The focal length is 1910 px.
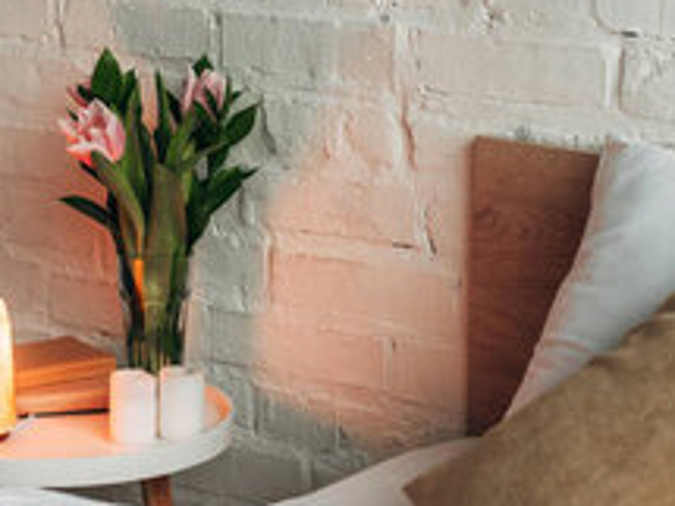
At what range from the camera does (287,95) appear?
7.03 feet

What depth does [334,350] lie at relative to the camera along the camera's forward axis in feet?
7.22

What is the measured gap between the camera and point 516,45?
6.50 feet

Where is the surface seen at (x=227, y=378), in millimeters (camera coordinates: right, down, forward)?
(-132, 151, 2295)

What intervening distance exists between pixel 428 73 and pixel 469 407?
368 mm

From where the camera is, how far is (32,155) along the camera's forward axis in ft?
7.67

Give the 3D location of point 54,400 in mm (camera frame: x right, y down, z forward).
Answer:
(-313, 163, 2102)

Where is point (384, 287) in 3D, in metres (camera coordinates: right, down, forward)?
(0.05, 0.04, 2.14)

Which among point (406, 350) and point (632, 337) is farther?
point (406, 350)

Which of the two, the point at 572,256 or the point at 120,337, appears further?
the point at 120,337

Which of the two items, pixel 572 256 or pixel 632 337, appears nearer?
pixel 632 337

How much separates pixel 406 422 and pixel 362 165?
297 millimetres

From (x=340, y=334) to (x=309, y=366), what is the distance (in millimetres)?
63

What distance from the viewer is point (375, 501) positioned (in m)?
1.85

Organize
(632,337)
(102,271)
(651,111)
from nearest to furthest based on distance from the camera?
1. (632,337)
2. (651,111)
3. (102,271)

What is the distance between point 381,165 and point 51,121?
453 mm

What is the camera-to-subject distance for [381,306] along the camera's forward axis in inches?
84.7

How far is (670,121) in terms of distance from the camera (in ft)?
6.27

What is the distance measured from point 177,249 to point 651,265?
578 millimetres

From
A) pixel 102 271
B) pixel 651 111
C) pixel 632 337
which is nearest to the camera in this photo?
pixel 632 337

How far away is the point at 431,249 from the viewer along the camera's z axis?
2.10 meters

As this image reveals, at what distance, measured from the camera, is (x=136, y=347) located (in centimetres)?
210

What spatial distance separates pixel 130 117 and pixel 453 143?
1.15 feet
